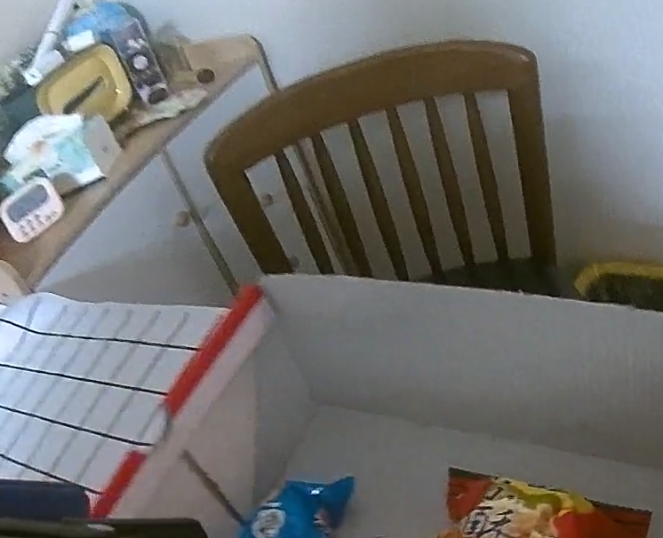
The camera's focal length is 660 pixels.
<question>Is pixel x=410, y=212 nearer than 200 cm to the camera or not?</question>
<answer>yes</answer>
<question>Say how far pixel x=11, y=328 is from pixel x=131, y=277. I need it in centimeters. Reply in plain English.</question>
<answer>~21.8 cm</answer>
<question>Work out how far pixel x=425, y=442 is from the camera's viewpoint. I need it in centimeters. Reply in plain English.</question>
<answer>37.7 cm or so.</answer>
